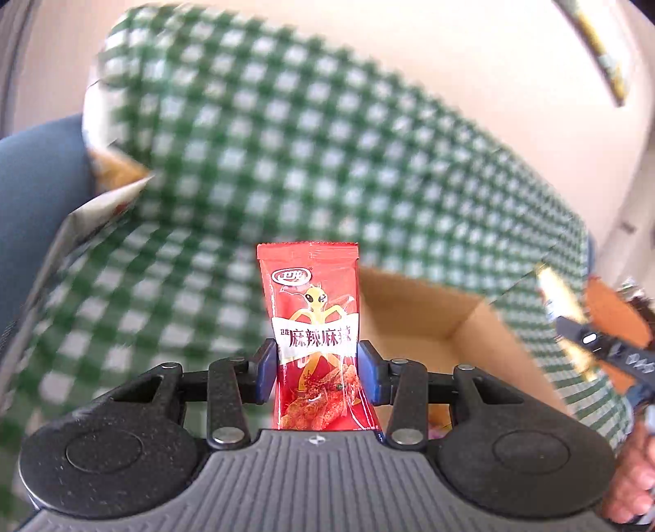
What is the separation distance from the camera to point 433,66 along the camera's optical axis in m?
0.63

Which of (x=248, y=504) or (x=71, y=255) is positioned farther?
(x=71, y=255)

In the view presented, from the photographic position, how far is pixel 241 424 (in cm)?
6.4

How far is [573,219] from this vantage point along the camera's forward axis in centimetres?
91.9

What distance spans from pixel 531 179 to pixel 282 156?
2.531 feet

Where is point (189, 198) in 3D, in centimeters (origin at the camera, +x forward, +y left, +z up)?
(45.0, 20.9, 12.1)

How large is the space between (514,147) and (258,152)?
0.86m

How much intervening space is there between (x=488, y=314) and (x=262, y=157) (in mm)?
452

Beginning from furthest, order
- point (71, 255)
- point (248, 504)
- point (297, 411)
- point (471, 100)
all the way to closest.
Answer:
1. point (471, 100)
2. point (71, 255)
3. point (297, 411)
4. point (248, 504)

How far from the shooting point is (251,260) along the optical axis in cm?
52.1

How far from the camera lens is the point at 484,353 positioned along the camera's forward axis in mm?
429

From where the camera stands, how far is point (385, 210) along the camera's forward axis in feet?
1.98

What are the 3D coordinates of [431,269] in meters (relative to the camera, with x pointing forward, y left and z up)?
(0.667, -0.257, 0.010)

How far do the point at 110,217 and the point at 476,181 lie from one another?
77.3 cm

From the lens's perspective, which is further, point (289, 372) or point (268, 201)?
point (268, 201)

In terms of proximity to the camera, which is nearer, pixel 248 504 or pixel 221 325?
pixel 248 504

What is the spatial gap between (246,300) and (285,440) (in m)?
0.39

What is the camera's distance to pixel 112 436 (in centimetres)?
5.0

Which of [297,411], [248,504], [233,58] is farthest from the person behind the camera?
[233,58]

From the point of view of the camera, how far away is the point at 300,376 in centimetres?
14.8

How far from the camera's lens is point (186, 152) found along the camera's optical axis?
0.41m

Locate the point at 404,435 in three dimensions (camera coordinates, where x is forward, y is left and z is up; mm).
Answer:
(60, -19, -37)

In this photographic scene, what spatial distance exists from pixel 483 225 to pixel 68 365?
86.6 cm
